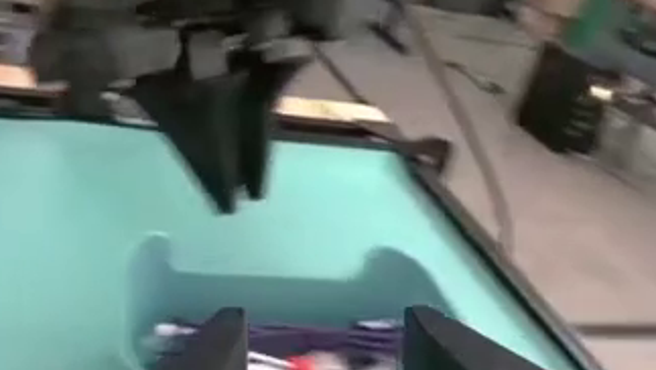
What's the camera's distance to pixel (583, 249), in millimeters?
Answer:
Approx. 2498 millimeters
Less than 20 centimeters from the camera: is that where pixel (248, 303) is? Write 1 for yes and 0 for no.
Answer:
0
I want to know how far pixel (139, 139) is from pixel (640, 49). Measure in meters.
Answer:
Approx. 3.457 meters
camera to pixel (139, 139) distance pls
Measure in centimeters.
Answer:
Approx. 64.1 centimeters
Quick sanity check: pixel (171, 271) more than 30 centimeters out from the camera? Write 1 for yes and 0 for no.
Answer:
1
